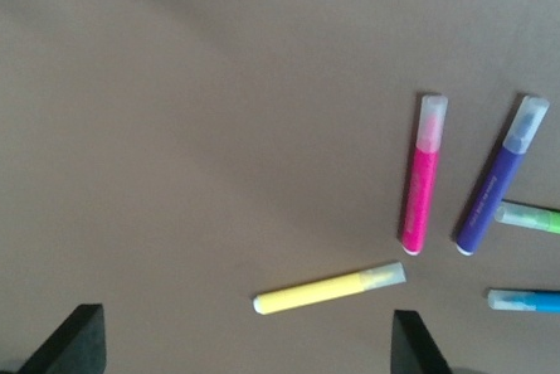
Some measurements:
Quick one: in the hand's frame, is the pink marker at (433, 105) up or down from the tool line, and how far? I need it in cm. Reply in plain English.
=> The gripper's vertical error to the pink marker at (433, 105), expressed in its own frame, is 8.0 centimeters up.
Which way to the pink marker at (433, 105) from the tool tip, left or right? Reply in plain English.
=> Horizontally, the pink marker at (433, 105) is offset from the gripper to the right.
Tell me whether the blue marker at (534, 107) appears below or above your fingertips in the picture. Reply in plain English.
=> In the picture, the blue marker at (534, 107) is above the fingertips.
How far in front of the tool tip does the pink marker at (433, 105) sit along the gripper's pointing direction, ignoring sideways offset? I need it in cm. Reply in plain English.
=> The gripper's remaining advance to be level with the pink marker at (433, 105) is 14.4 centimeters.
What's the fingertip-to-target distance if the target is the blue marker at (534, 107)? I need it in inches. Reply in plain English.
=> The distance separating the blue marker at (534, 107) from the fingertips is 9.1 inches.
